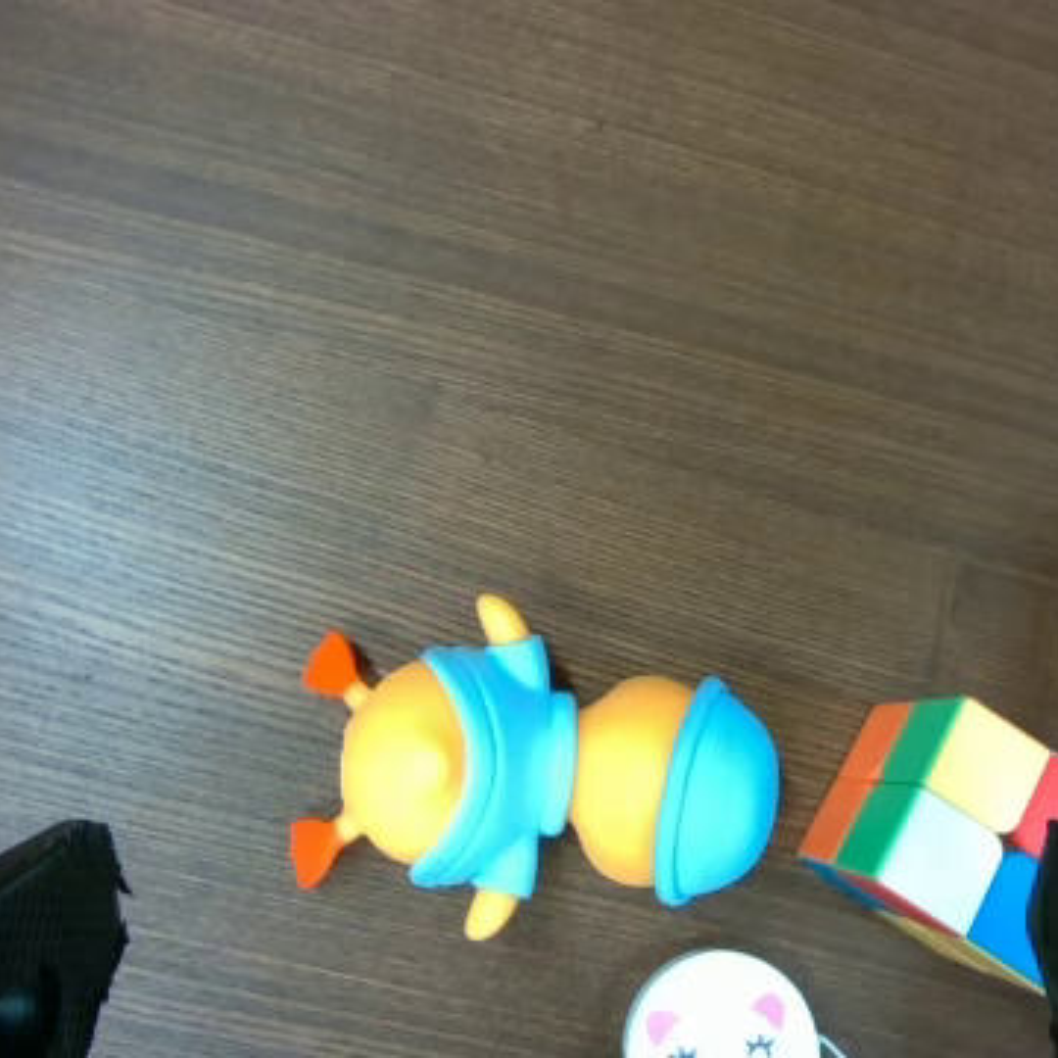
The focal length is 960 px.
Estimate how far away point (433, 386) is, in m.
0.28
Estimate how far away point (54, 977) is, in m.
0.08
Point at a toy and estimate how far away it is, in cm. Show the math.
Position in the image: (477, 762)
Opposite edges: (348, 726), (758, 853)
Size in pixels = √((758 − 348)² + (853 − 726)²) = 429 px
Actual size ≈ 10.0 cm
Depth = focal length × actual size / size in pixels = 960 × 10.0 / 429 = 22.4 cm
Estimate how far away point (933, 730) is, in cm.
23.2
